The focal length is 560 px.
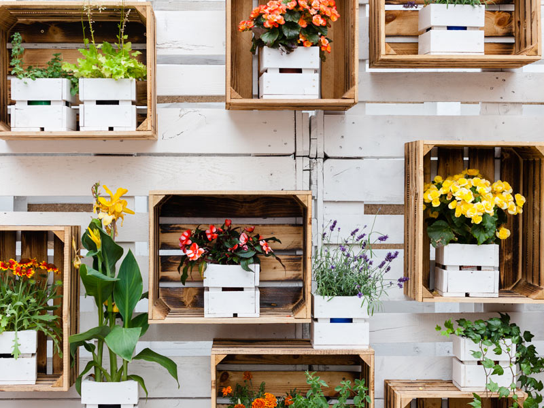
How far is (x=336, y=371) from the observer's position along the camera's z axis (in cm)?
236

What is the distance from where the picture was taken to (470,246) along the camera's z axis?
6.88 feet

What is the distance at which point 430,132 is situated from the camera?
233cm

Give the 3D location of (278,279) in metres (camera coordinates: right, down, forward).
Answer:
(0.03, 0.31, 2.30)

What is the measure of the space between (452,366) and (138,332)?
1.29 meters

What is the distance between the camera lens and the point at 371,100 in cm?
233

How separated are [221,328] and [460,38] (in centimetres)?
148

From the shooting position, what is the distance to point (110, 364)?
214 cm

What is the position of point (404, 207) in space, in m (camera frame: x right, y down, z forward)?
(0.54, 0.02, 2.31)

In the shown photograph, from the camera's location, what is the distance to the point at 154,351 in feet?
7.20

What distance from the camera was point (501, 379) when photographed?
2092 mm

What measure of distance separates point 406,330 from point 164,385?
1.03 m

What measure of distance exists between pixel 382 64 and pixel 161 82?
90cm

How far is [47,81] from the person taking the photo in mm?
2109

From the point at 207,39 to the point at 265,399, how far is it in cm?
144

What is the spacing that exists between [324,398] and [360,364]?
0.22 metres

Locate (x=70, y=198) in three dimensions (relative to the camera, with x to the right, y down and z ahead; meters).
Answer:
(-0.83, -0.02, 2.33)

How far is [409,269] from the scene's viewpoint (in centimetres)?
224
